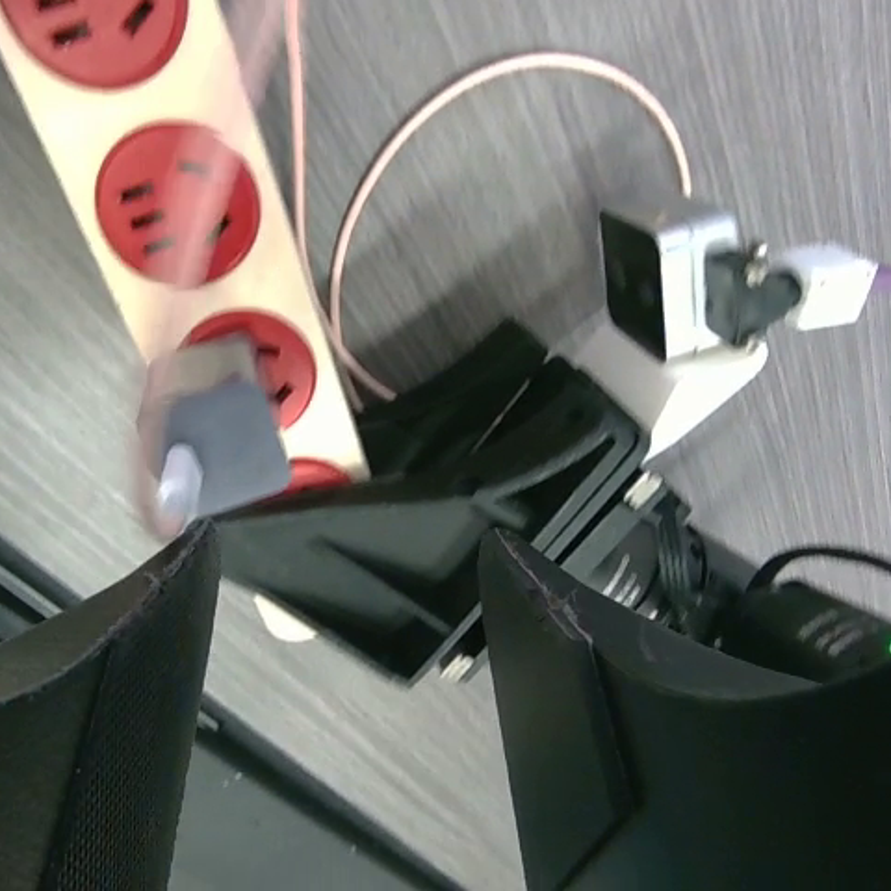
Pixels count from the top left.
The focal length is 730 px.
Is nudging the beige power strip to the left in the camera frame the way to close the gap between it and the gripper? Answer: No
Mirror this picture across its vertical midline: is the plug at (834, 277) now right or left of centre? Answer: Left
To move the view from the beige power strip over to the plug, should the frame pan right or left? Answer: Right
